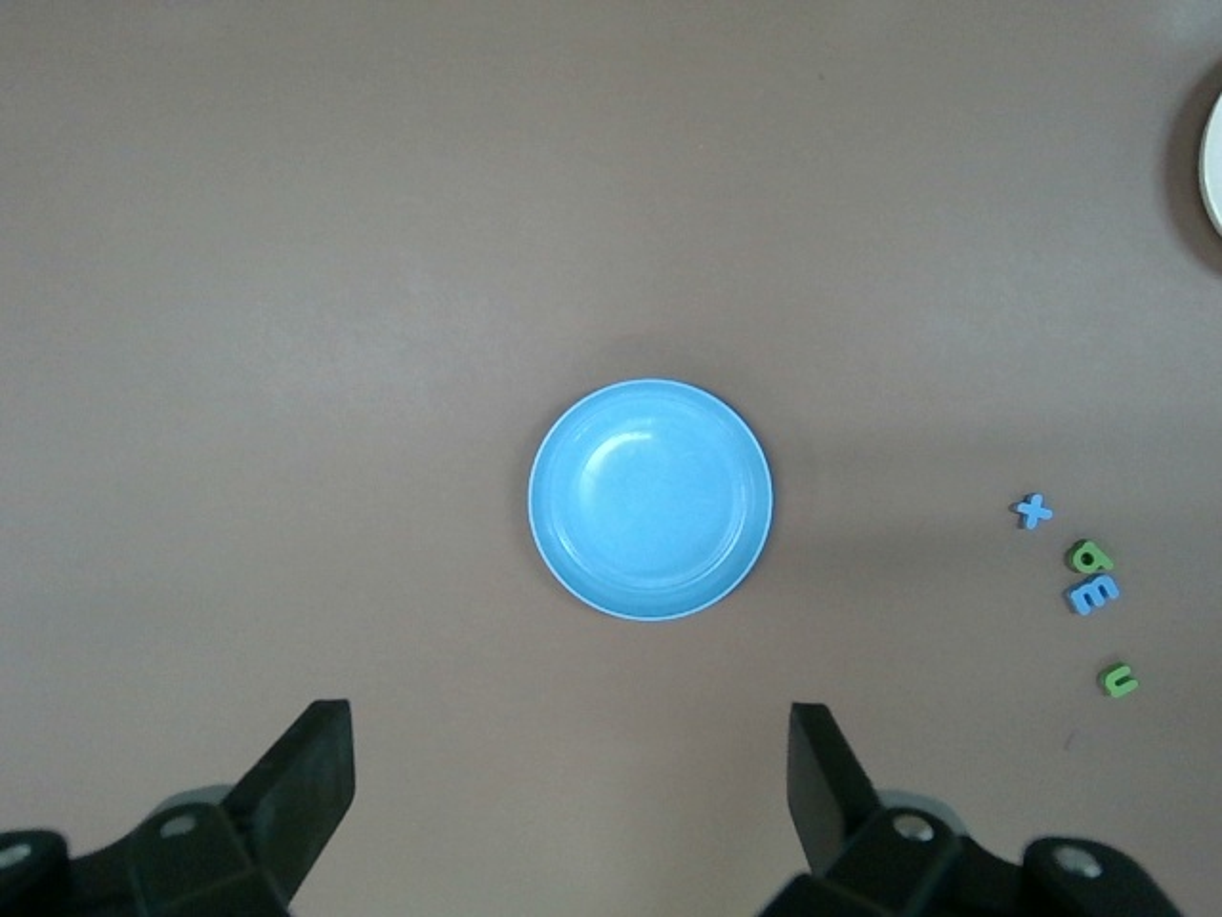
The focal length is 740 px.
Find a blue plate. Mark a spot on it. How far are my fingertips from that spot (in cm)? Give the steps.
Where the fingertips would meet: at (570, 746), depth: about 16.4 cm
Blue plate: at (650, 503), depth: about 62.7 cm
Forward = object depth - fingertip depth = 62.7 - 16.4 = 46.3 cm
Right of the fingertips: about 3.8 cm
Down from the fingertips: about -3.1 cm
Total distance = sqrt(forward^2 + right^2 + down^2) = sqrt(46.3^2 + 3.8^2 + (-3.1)^2) = 46.6 cm
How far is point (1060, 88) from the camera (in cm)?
59.0
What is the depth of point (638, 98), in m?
0.599
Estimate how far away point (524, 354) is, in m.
0.622
